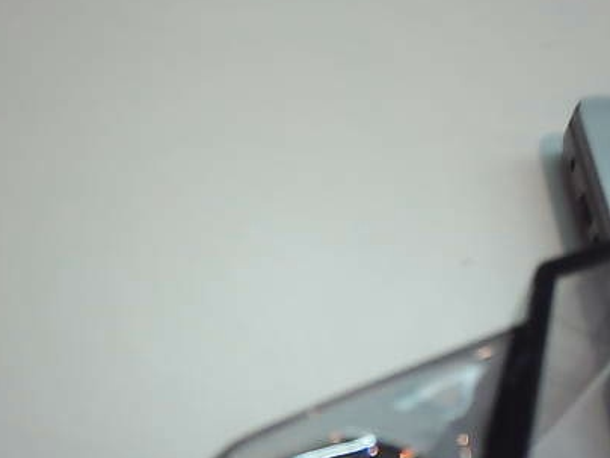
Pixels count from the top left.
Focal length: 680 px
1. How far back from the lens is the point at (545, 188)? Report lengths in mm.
Looks like 241 millimetres.
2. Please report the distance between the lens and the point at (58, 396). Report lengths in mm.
About 181 millimetres.
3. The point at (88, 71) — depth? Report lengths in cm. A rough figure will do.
Around 27 centimetres.
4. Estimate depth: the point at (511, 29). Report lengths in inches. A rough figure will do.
12 inches.
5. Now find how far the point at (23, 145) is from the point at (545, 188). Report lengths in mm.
Around 184 millimetres.
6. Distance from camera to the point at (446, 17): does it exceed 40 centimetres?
no
